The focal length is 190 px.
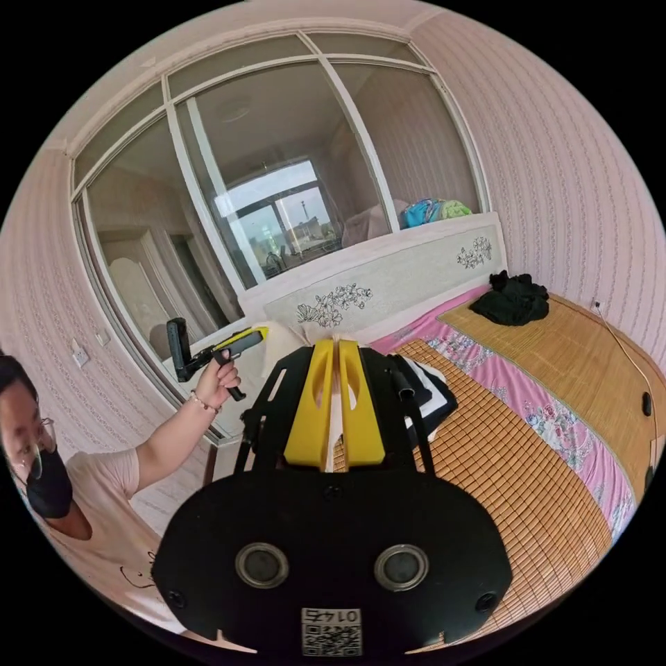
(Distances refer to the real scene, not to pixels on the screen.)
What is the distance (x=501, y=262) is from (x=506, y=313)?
27.43 inches

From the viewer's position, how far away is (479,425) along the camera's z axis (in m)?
0.448

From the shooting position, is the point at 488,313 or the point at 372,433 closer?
the point at 372,433

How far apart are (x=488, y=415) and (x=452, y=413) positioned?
114 mm

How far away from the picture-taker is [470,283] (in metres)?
1.090

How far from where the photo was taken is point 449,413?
1.670 feet

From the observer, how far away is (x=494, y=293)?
0.923 metres

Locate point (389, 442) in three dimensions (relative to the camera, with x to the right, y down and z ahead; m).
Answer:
(0.020, 0.036, 0.062)

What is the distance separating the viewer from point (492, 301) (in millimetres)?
881

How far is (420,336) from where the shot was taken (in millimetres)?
937

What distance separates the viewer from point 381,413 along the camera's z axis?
2.86 inches

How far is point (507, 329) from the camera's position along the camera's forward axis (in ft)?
2.311

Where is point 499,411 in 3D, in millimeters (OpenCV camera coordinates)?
(507, 217, 445)

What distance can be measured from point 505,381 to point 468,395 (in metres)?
0.165

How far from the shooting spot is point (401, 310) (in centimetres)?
107.0

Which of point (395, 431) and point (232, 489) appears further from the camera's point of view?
point (395, 431)

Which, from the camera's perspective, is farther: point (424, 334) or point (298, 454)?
point (424, 334)

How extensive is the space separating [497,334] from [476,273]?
0.620 meters

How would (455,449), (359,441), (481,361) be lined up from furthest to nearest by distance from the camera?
(481,361)
(455,449)
(359,441)

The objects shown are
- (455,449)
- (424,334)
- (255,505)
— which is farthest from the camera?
(424,334)

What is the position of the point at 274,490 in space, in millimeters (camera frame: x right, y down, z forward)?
(-17, 42, 44)

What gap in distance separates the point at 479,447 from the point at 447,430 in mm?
108

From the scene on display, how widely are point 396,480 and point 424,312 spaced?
1.172m
